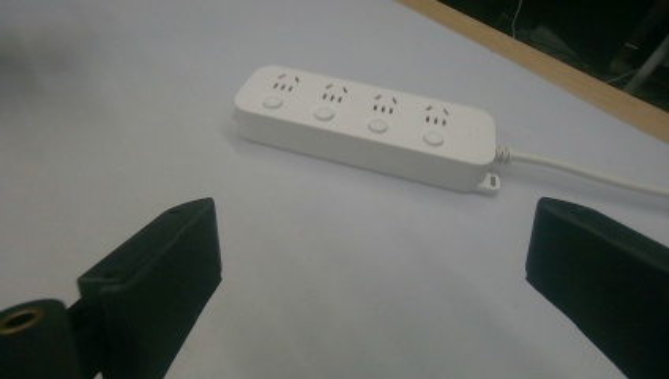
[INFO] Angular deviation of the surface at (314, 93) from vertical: 90°
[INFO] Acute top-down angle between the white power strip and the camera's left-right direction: 15°
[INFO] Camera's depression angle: 50°
